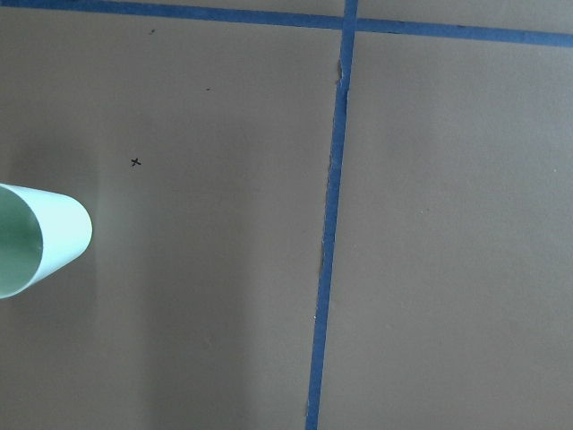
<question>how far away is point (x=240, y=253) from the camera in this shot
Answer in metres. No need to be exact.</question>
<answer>0.35 m</answer>
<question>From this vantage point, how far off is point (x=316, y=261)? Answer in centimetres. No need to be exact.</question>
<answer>34 cm</answer>
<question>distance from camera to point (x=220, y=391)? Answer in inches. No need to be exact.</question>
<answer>14 in</answer>
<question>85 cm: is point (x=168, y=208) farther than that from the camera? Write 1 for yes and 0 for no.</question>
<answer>0</answer>
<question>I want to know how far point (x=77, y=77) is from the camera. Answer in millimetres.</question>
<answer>340 mm</answer>
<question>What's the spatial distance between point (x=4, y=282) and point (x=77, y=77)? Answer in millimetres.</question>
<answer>170 mm</answer>
